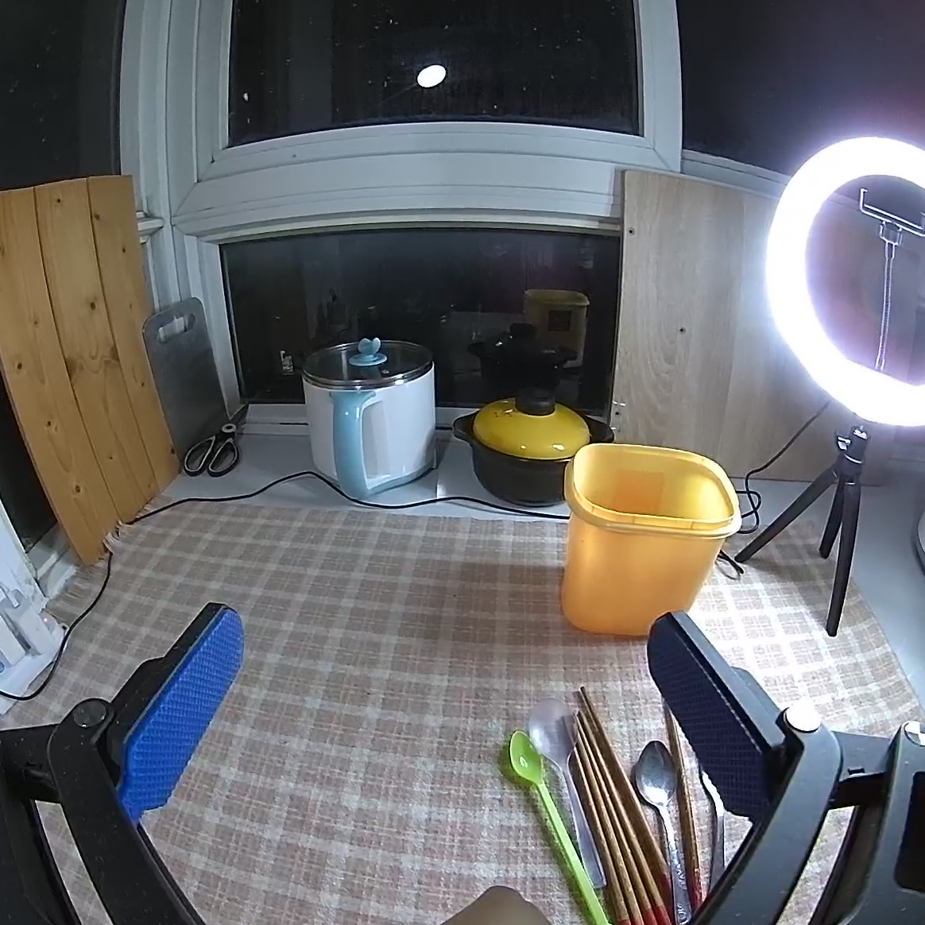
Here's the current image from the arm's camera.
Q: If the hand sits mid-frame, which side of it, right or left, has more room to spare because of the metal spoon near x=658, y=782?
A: left
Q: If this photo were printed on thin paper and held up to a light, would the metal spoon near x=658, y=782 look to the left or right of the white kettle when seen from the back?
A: left
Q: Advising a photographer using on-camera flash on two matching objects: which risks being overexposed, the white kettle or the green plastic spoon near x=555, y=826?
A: the green plastic spoon
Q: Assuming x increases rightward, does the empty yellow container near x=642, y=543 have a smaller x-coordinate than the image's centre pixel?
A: no
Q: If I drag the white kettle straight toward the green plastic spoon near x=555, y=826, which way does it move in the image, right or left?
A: right
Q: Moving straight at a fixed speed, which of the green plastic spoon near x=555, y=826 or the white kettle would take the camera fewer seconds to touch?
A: the green plastic spoon
